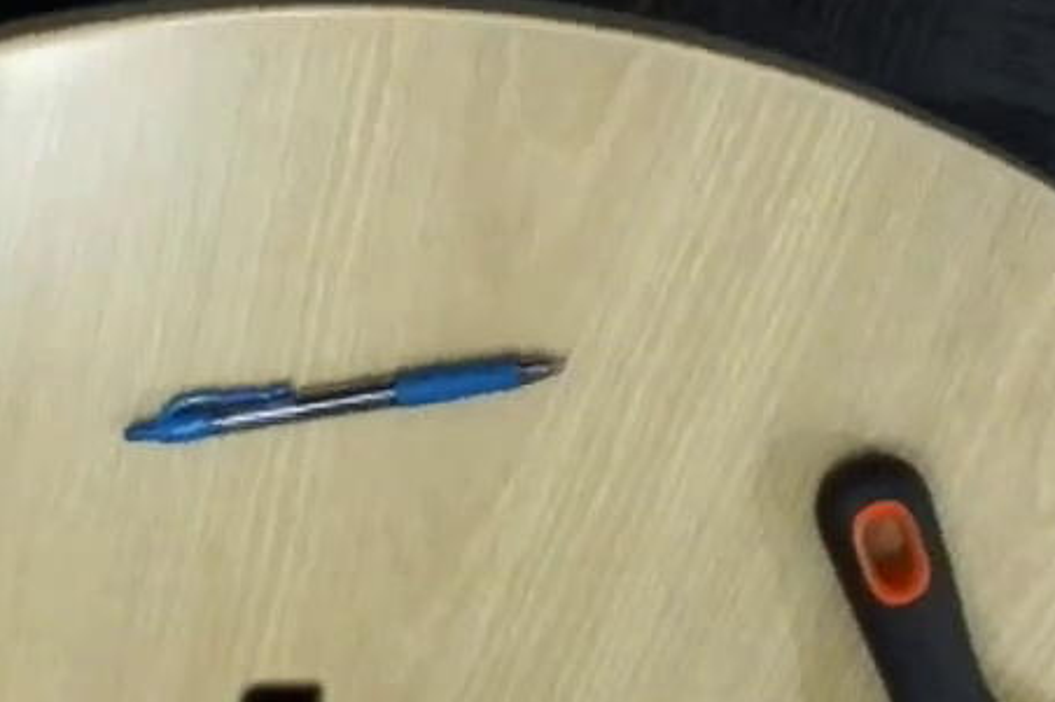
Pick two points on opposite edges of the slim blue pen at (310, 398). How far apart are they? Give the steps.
Real span ≈ 13.9 cm
Opposite edges: (127, 426), (561, 360)
Span in pixels = √((561 − 127)² + (426 − 360)²) = 439 px
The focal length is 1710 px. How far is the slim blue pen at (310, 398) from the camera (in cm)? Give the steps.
Depth = focal length × real span / span in pixels = 1710 × 13.9 / 439 = 54.1 cm
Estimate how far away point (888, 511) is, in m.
0.55
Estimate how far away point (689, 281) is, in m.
0.53
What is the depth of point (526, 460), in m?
0.56
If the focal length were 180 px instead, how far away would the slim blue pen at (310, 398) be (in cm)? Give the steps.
Depth = focal length × real span / span in pixels = 180 × 13.9 / 439 = 5.7 cm
